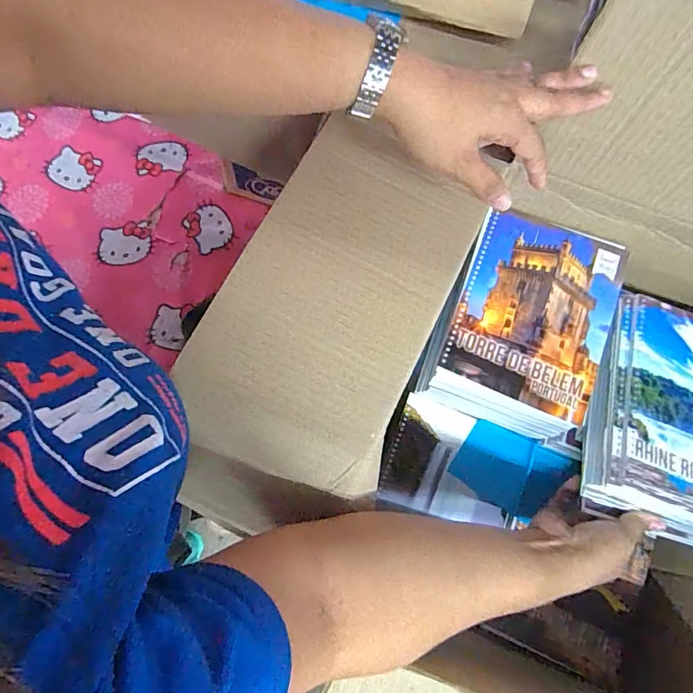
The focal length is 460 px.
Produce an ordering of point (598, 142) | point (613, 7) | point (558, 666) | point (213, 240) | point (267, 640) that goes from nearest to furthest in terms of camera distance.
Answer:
point (267, 640) → point (613, 7) → point (598, 142) → point (558, 666) → point (213, 240)

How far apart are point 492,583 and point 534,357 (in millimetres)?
211

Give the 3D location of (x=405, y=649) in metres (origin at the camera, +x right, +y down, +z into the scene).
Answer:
(0.039, 0.204, 0.306)

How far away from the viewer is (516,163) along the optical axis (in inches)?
17.40

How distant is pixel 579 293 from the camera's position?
0.47 m

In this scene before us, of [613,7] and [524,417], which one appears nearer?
[613,7]

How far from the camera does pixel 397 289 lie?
39.5 cm

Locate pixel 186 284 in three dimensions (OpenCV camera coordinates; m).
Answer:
(-0.246, -0.095, 0.693)

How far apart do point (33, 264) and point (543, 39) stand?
51.9 cm

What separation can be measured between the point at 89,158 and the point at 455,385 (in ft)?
2.27

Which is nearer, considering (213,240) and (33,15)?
(33,15)

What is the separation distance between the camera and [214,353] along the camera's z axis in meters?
0.36

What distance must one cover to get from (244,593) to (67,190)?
28.64 inches

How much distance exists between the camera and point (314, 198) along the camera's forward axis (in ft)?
1.32

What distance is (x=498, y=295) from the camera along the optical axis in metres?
0.46

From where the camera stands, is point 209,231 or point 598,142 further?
point 209,231

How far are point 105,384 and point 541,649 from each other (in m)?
0.50

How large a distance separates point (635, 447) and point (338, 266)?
30.4 cm

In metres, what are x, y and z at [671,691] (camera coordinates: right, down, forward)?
(0.297, 0.316, 0.425)

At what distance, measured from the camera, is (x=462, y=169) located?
0.33 m

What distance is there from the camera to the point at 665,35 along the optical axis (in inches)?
12.17

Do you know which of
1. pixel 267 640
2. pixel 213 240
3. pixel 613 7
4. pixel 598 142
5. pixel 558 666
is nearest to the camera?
pixel 267 640

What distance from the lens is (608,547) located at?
0.39m
